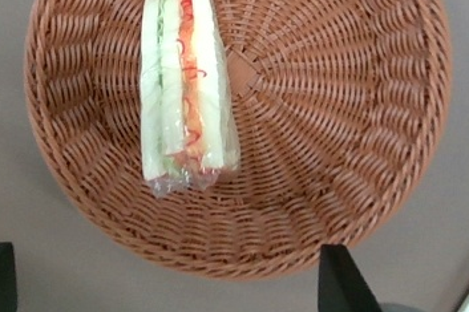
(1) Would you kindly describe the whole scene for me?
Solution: A round woven basket rests on a plain grey surface, seen from above. Inside it, left of the centre, is a food item in clear wrapping with pale outer layers and an orange-red filling. Two dark gripper fingers show at the lower edge of the view.
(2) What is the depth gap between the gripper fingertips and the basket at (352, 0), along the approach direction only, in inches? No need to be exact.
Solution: 9 inches.
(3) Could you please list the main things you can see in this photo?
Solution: A wrapped sandwich, a woven basket, and dark gripper fingers.
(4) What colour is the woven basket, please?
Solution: Reddish brown.
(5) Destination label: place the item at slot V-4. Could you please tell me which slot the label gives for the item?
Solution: The label gives slot V-4.
